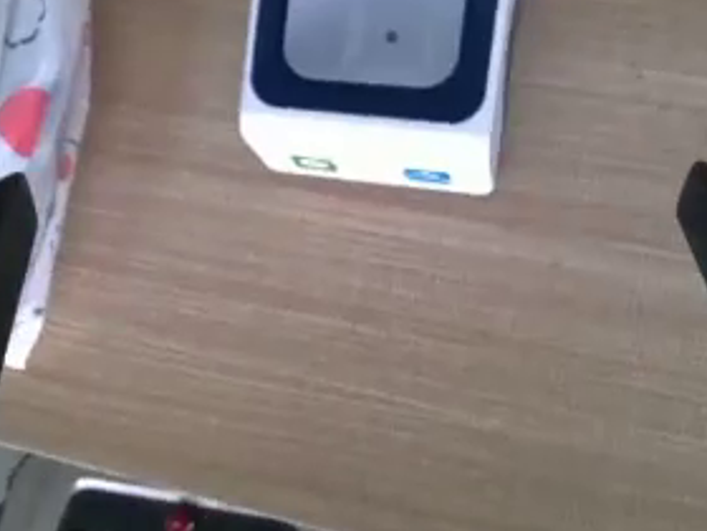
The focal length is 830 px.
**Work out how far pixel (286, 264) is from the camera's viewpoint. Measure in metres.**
0.366 m.

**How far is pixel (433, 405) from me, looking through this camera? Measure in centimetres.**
35.2 cm.

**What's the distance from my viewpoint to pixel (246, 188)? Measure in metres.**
0.373 m.

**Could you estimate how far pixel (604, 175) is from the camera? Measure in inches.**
13.8 in.

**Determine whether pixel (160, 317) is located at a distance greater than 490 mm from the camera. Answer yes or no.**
No.

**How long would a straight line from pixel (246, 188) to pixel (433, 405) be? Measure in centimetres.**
12.6 cm.

